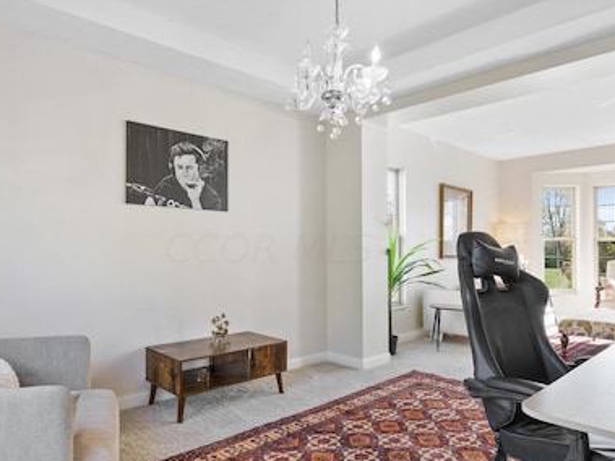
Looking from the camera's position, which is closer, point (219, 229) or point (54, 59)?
point (54, 59)

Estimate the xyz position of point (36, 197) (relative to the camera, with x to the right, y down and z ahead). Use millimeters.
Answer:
(-1753, -213, 2790)

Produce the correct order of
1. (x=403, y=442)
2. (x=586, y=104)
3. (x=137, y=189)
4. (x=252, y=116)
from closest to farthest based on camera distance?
(x=403, y=442) → (x=137, y=189) → (x=252, y=116) → (x=586, y=104)

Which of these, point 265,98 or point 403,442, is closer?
point 403,442

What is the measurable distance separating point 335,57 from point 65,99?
181cm

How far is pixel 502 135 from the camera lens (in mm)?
6421

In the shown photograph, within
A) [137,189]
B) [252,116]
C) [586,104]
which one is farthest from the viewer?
[586,104]

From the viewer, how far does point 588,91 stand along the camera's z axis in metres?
4.75

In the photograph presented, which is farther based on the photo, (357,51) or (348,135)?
(348,135)

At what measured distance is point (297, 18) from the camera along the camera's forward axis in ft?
10.4

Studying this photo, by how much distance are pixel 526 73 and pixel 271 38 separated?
1.85 m

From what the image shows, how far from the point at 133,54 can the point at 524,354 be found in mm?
3069

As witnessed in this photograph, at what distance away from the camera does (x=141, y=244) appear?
131 inches

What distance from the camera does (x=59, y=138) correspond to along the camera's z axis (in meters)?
2.90

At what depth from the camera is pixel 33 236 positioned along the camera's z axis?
2771 millimetres

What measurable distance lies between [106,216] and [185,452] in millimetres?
1673

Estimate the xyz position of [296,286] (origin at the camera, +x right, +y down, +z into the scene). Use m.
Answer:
(-0.13, 0.56, 4.51)

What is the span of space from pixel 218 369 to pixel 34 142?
6.80 ft

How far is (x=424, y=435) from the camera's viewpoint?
2.87 meters

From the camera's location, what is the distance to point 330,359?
471cm

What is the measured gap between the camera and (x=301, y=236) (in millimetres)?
4579

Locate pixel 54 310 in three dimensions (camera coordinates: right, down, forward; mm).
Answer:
(-1682, 533, 2848)

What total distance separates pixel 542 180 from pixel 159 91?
6569 millimetres
